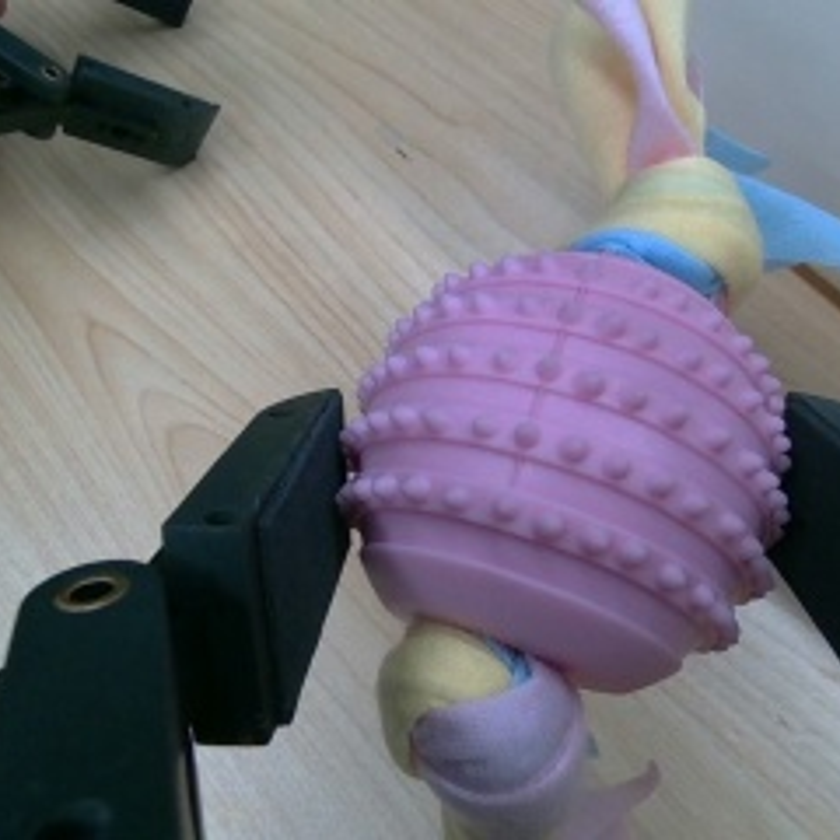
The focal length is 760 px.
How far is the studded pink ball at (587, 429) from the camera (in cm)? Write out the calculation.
Real size ≈ 4.2 cm
Opposite edges: (504, 637), (651, 270)
Size in the image = √((651 − 504)² + (637 − 270)²) = 395 px
Depth = focal length × real size ÷ size in the image = 760 × 4.2 ÷ 395 = 8.1 cm
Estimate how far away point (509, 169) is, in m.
0.242
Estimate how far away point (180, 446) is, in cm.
20.4
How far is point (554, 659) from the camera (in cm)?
7.9
